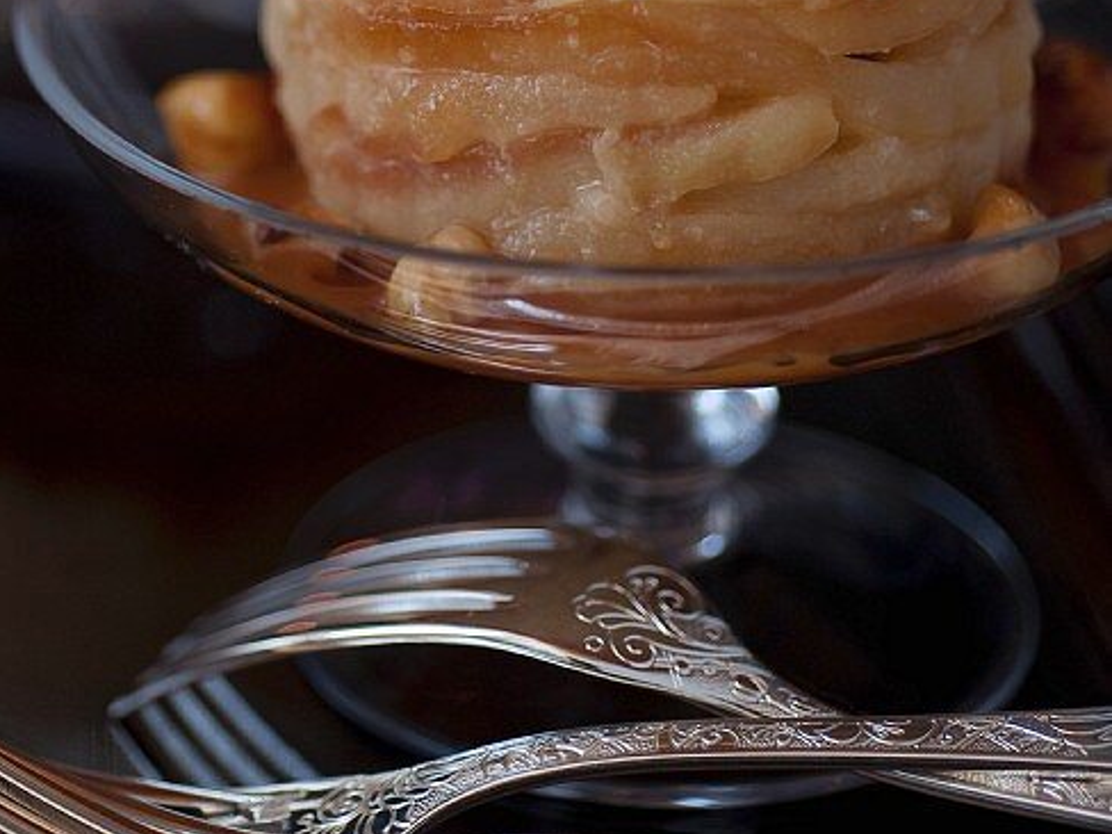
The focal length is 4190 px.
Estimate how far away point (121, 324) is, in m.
0.442
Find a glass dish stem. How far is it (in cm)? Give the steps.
Position in the image: (655, 459)
Edges: (538, 440), (755, 456)
Size in the image = √((755 − 538)² + (456 − 440)²) = 218 px
Actual size ≈ 2.1 cm
Distance = focal length × actual size ÷ size in the image = 4190 × 2.1 ÷ 218 = 40.4 cm
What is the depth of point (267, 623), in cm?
38.2
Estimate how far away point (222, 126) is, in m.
0.400
